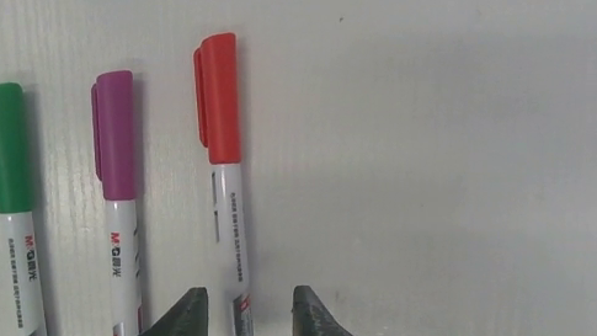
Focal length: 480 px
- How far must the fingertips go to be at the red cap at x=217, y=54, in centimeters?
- Distance is 7.7 cm.
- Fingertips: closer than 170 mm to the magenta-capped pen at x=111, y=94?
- Yes
